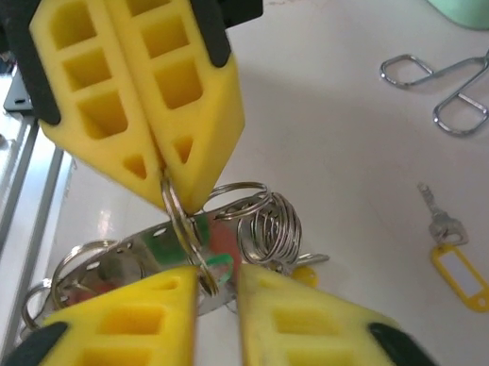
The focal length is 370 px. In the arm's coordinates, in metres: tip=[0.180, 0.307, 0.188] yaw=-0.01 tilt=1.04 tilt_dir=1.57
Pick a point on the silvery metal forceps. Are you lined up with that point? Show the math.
Silvery metal forceps: at (485, 60)
Spot straight below the gripper: (223, 347)
Error right in the picture ≈ 0.262 m
Error up in the picture ≈ 0.252 m
Picture right, in the arm's axes = (cos(yaw), sin(yaw)) = (cos(-0.01), sin(-0.01)) = (1.000, -0.010)
Picture up, in the arm's axes = (-sin(yaw), cos(yaw)) = (0.010, 1.000)
Move = error right × picture right + error up × picture up = 0.262 × (1.000, -0.010) + 0.252 × (0.010, 1.000) = (0.265, 0.249) m
New position = tip + move = (0.180, 0.307) + (0.265, 0.249) = (0.445, 0.556) m
Length of the move = √(0.265² + 0.249²) = 0.364 m
Lined up (within 0.02 m)? 0.364 ≥ 0.02, so no
